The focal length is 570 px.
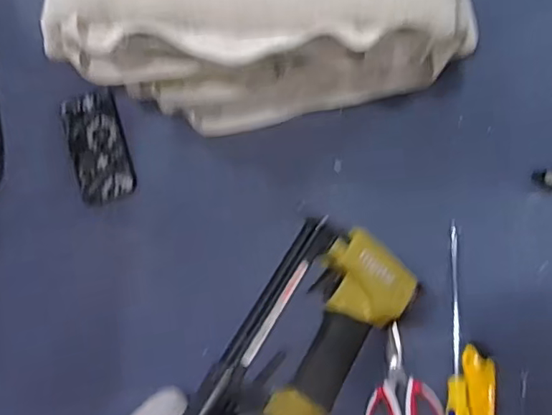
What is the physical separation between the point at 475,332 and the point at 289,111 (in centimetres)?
38.8

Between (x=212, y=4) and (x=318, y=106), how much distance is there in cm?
22.5

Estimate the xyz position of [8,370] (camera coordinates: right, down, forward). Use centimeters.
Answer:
(-36.4, 22.4, 82.9)

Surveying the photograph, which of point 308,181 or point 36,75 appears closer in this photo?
point 308,181

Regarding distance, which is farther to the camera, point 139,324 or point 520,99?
point 139,324

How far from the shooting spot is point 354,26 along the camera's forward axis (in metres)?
0.58

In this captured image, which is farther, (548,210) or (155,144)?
(155,144)

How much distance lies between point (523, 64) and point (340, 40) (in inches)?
12.21

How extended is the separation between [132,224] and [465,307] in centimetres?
47.2

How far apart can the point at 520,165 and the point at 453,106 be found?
121 mm

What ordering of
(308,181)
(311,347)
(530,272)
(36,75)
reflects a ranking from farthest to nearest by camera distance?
1. (36,75)
2. (308,181)
3. (530,272)
4. (311,347)

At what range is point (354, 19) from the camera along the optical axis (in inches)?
23.08

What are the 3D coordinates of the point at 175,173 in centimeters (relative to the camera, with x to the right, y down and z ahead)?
(-13.8, -4.8, 82.2)

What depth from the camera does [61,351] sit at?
0.82 metres

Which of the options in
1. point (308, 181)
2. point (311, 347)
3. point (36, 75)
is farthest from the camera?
point (36, 75)

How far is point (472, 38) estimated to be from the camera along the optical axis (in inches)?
29.27

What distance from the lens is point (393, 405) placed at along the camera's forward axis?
707 mm

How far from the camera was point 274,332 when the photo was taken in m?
0.45

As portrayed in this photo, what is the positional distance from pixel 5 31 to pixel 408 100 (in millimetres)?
624

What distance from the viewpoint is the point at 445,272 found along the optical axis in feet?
2.38

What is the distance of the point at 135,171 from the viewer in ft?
2.73

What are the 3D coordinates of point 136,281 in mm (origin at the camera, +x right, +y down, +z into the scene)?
(-193, 104, 830)

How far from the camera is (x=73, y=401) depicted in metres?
0.82
